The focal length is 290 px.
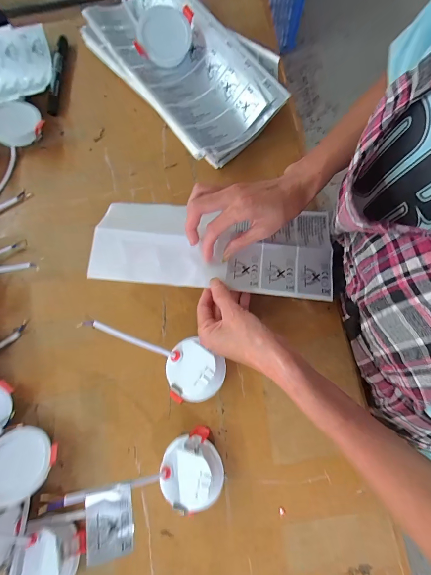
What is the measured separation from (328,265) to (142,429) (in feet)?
0.985

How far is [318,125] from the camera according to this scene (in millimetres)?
1323

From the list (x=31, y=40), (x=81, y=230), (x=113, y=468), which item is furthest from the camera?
(x=31, y=40)

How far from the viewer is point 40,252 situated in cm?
39.6

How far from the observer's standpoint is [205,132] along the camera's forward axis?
1.263ft

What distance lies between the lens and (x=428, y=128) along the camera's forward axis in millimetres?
183

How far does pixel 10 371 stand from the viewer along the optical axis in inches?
14.19

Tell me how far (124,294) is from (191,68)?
0.338 metres

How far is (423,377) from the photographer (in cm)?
18.9

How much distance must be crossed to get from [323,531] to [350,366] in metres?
0.179

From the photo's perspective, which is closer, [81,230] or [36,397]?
[36,397]

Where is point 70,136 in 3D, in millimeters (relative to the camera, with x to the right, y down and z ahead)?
(-218, -227, 430)

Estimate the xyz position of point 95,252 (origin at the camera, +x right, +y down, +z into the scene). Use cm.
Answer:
(-14.6, -4.3, 34.7)

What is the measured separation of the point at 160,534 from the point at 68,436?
0.154 m

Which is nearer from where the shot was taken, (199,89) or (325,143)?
(325,143)

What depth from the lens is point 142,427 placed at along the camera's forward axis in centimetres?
34.4

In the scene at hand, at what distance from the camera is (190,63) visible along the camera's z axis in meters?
0.410

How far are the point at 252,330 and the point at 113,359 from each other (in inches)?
7.74

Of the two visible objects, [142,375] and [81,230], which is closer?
[142,375]

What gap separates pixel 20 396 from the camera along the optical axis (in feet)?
1.162

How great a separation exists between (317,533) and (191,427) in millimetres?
175

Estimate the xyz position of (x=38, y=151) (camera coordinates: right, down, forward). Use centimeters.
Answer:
(-26.7, -20.5, 43.0)

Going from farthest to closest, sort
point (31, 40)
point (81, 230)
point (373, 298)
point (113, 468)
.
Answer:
point (31, 40), point (81, 230), point (113, 468), point (373, 298)
